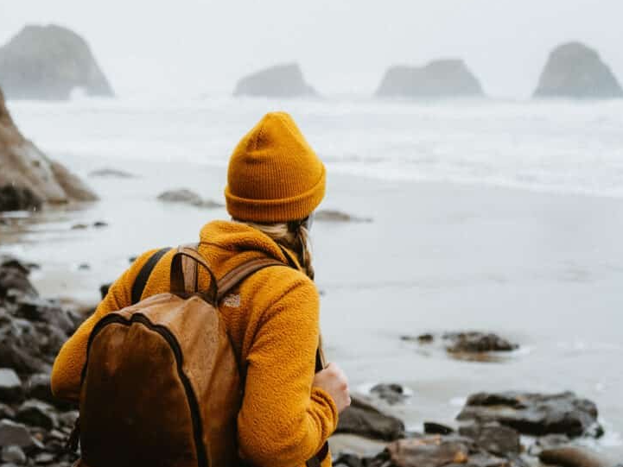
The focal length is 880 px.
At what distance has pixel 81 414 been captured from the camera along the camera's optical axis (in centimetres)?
193

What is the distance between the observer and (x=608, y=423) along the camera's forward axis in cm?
710

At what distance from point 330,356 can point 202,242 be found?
641 cm

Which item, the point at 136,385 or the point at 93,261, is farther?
the point at 93,261

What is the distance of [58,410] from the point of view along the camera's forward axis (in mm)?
6077

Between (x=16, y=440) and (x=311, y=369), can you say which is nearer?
(x=311, y=369)

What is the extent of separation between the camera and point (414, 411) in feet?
23.8

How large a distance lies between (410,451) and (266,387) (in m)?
4.07

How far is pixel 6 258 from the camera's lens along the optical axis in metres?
12.1

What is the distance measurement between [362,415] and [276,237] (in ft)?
15.5

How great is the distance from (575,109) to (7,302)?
4472cm

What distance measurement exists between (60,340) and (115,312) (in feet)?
20.2

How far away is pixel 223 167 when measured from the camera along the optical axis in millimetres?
27398

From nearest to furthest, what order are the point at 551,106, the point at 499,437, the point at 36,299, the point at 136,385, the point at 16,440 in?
the point at 136,385 → the point at 16,440 → the point at 499,437 → the point at 36,299 → the point at 551,106

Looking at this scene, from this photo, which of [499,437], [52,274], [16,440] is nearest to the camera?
[16,440]

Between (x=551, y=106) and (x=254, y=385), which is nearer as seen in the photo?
(x=254, y=385)

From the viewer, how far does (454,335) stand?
30.4ft

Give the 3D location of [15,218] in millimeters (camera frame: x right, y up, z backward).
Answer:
(-5764, 286, -16730)

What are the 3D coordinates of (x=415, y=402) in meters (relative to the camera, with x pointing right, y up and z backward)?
(0.86, -1.42, -7.48)

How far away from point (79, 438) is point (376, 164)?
25.7 m

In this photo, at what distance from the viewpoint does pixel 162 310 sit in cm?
186

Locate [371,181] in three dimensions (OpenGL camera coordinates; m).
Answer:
(1.55, 1.35, -23.25)

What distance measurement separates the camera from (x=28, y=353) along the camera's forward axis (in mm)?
6940
